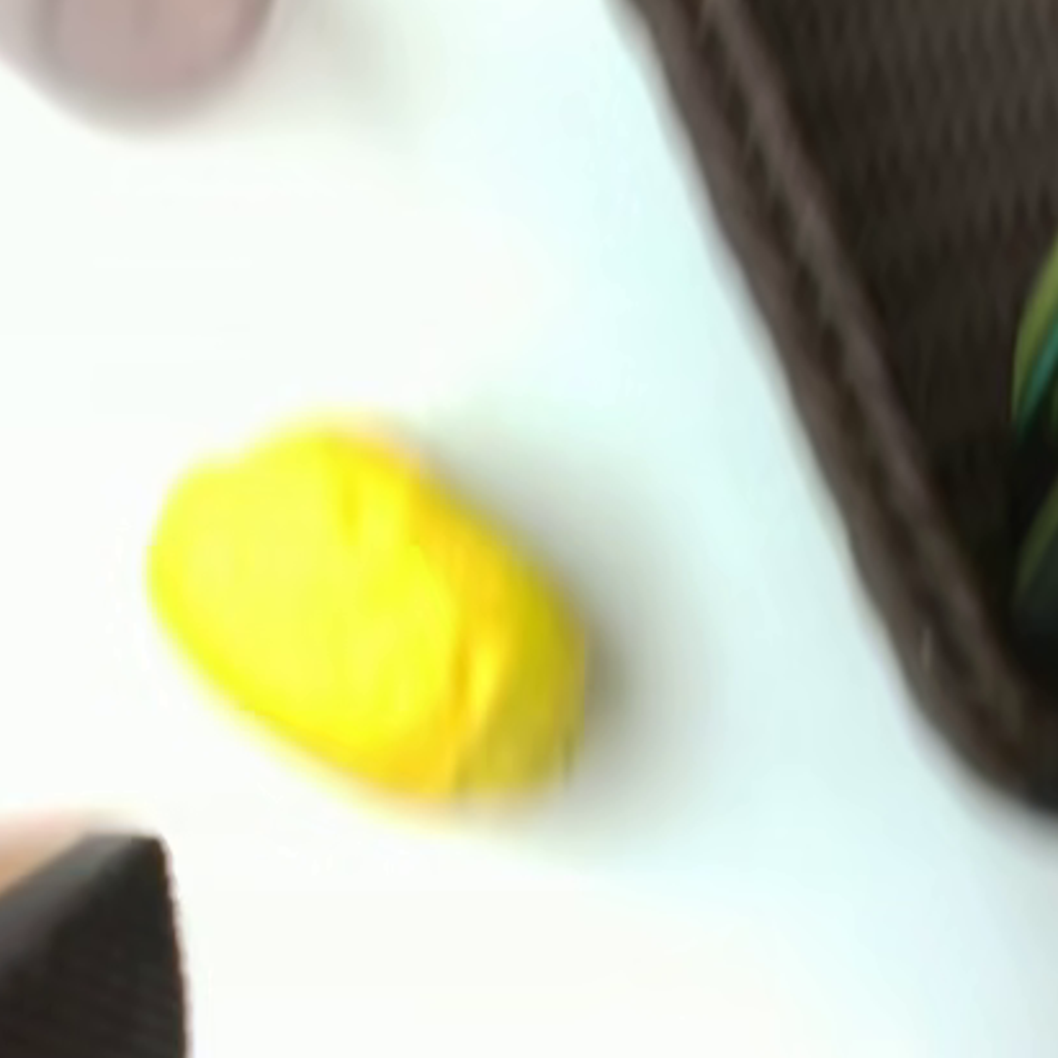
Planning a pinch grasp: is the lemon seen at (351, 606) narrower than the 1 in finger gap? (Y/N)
N

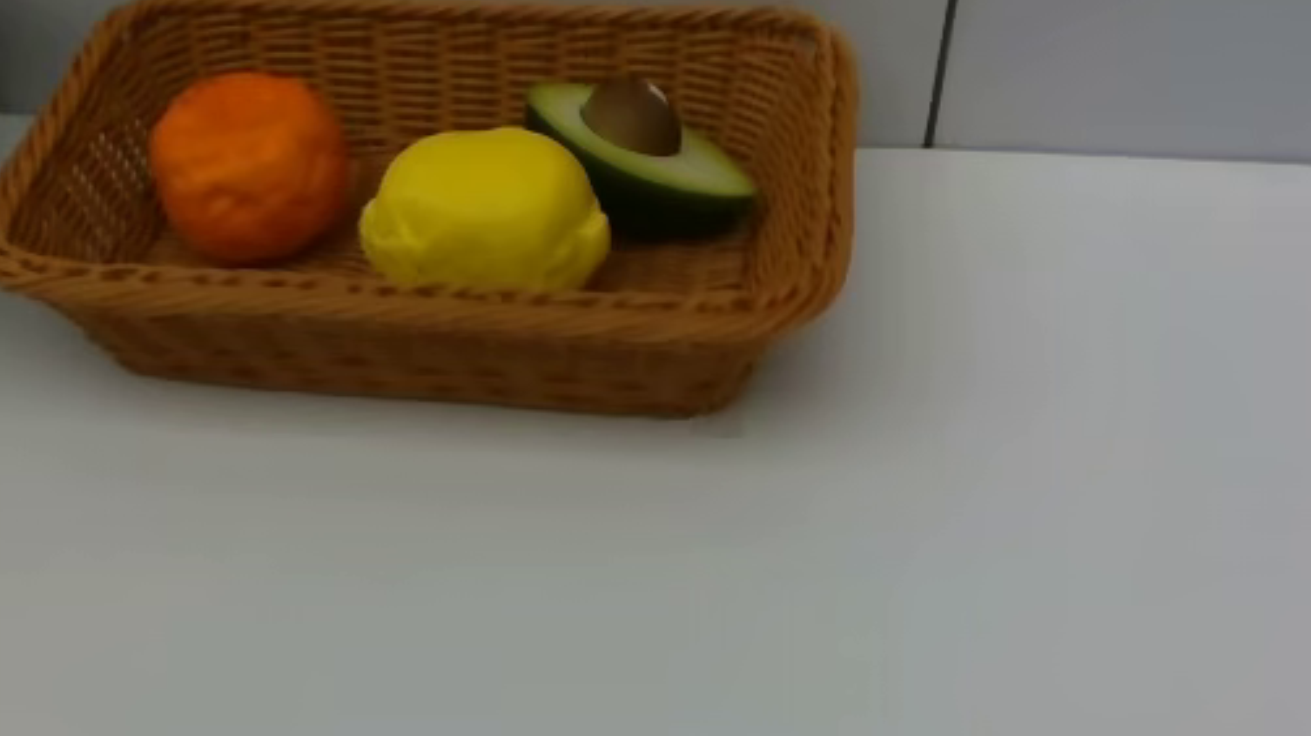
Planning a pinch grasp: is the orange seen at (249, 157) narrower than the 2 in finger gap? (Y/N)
N

